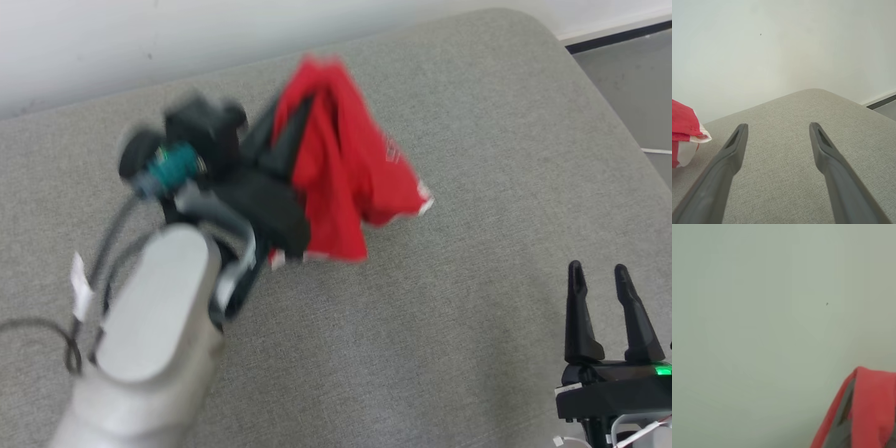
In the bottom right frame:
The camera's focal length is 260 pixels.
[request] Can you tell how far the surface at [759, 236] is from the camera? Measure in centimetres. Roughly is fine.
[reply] Approx. 49 cm
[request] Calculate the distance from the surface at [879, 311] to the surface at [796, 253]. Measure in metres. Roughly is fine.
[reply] Approx. 0.30 m
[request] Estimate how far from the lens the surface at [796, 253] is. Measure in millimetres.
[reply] Approx. 534 mm
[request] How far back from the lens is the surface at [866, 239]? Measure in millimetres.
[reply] Approx. 619 mm
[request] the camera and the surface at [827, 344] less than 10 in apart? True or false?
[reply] False
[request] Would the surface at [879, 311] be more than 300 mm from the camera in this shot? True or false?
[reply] True
